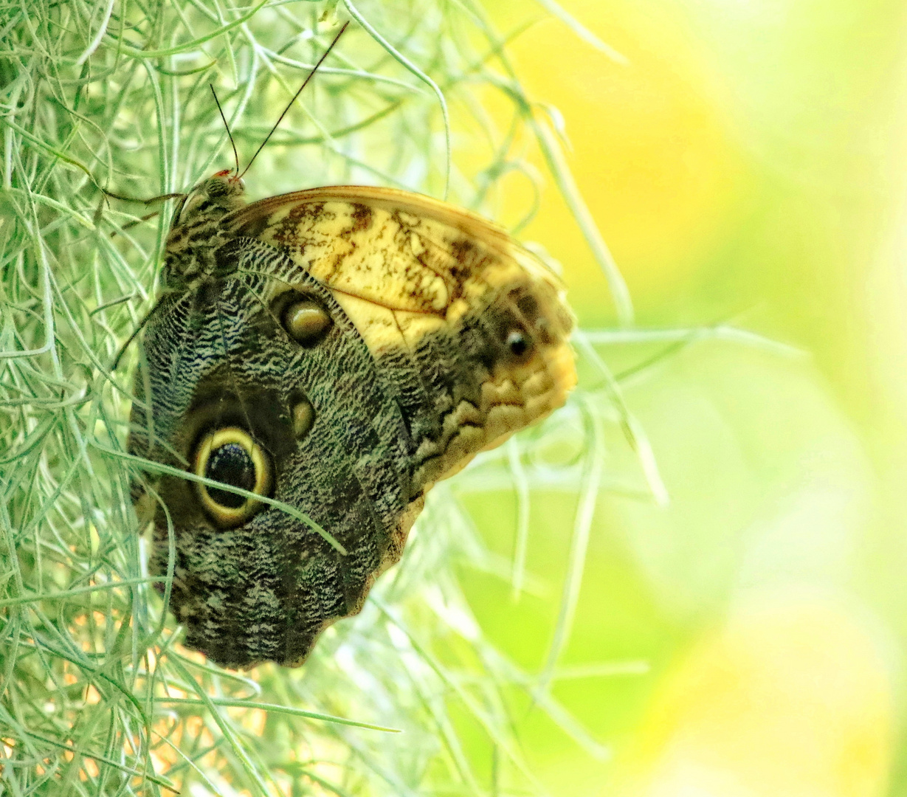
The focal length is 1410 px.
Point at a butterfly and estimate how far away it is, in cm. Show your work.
Location: (324, 395)
Opposite edges: (175, 615), (451, 206)
Size in pixels = sqrt((451 - 175)^2 + (615 - 206)^2) = 493 px
True size: about 9.0 cm
Depth = focal length * true size / size in pixels = 1410 * 9.0 / 493 = 25.7 cm
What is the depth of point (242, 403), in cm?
25.8
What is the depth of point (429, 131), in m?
0.306
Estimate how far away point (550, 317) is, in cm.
25.5
